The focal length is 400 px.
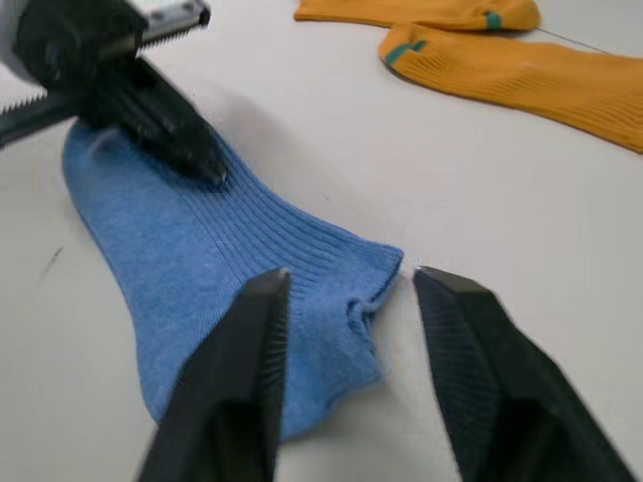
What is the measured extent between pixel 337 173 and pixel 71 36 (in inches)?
5.09

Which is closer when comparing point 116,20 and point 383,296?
point 383,296

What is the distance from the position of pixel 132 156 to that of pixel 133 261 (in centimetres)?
6.8

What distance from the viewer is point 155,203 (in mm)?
182

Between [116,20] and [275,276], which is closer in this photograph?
[275,276]

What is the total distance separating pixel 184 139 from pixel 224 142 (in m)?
0.032

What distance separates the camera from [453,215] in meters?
0.175

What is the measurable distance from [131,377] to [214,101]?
178 mm

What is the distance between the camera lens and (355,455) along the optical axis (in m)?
0.114

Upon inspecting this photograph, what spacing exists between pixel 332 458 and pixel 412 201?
11.3cm

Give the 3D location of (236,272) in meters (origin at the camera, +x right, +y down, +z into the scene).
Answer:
(-0.033, 0.013, 0.154)

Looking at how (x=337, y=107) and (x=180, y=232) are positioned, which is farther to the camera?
(x=337, y=107)

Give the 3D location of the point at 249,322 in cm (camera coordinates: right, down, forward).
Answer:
(-1.3, 1.5, 7.0)

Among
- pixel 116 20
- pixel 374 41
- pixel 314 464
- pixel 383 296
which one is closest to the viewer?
pixel 314 464

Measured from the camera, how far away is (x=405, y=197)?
0.604 ft

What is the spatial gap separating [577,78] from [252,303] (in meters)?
0.252

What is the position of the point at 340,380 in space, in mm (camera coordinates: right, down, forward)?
(6, 42, 118)

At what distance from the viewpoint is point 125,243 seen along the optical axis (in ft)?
0.560

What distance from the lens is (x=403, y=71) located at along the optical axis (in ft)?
0.824

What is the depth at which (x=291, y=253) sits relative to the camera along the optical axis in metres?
0.159

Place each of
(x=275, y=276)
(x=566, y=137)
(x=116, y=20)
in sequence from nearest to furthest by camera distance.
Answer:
(x=275, y=276)
(x=116, y=20)
(x=566, y=137)

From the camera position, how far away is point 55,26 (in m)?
0.164

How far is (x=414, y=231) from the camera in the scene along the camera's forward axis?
6.74 inches
